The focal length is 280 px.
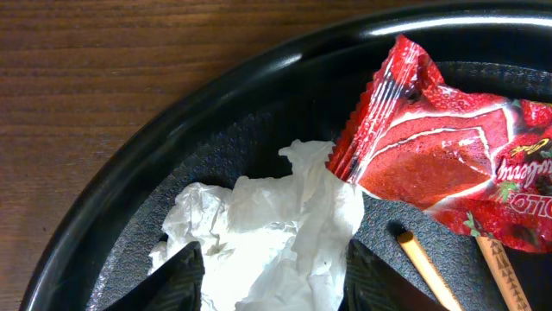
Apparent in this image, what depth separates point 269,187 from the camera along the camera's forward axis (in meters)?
0.105

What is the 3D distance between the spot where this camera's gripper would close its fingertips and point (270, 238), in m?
0.008

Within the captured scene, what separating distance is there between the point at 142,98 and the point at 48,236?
7.9cm

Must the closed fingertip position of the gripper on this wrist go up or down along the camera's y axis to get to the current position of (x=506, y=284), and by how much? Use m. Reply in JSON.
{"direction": "down", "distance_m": 0.024}

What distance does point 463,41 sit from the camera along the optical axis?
0.321 ft

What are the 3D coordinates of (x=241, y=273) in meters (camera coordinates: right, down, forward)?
(-0.014, 0.045, 0.106)

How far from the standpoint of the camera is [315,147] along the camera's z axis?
10.2 cm

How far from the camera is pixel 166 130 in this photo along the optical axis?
98mm

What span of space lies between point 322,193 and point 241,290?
5.3cm

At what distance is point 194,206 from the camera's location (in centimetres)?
10.8

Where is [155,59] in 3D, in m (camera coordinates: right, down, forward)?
(-0.051, -0.040, 0.116)

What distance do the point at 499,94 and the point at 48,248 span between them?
18.7cm

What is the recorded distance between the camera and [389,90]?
0.240 feet

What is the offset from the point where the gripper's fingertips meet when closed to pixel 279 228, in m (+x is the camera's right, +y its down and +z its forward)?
(0.002, -0.008, 0.006)

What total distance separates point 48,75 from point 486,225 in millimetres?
182

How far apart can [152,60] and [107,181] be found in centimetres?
5.2

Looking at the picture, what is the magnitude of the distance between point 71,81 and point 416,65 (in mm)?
131

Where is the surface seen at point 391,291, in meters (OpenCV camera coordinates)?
(0.025, 0.030, 0.061)

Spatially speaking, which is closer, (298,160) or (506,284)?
(298,160)

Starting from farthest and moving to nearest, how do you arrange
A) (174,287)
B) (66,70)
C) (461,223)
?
(66,70) > (461,223) > (174,287)

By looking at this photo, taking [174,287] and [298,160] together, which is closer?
[174,287]

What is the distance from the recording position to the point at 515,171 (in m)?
0.104

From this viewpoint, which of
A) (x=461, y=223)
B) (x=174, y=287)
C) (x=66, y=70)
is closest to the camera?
(x=174, y=287)

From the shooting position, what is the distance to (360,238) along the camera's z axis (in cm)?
12.4

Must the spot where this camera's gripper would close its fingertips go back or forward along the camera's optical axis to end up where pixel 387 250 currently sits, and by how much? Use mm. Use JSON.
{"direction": "forward", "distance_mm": 31}

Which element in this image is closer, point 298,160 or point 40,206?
point 298,160

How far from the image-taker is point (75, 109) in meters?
0.119
